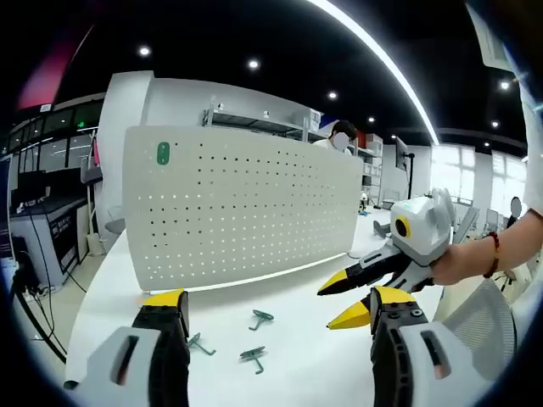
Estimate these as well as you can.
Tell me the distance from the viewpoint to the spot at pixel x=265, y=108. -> 290.6 cm.
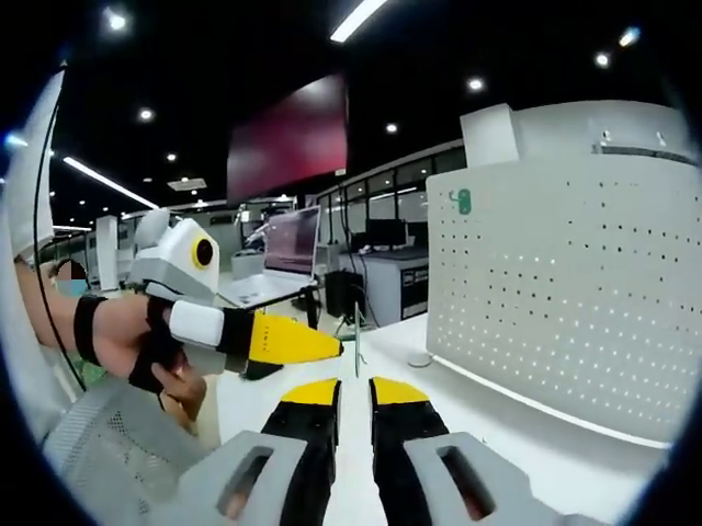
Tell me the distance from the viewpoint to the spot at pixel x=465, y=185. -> 33.5 cm.
